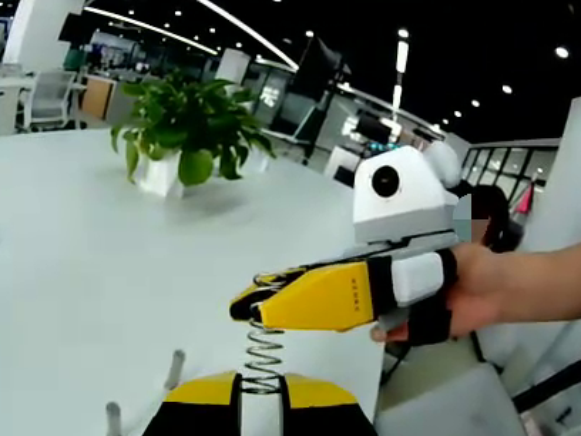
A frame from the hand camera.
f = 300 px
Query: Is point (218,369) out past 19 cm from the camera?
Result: yes
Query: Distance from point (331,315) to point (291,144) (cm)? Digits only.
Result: 179.5
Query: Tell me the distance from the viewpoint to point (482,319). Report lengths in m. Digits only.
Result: 0.188
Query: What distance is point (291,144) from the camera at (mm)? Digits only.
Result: 1837
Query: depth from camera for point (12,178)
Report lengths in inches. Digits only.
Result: 17.3
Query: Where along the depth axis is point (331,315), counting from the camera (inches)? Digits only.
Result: 4.3
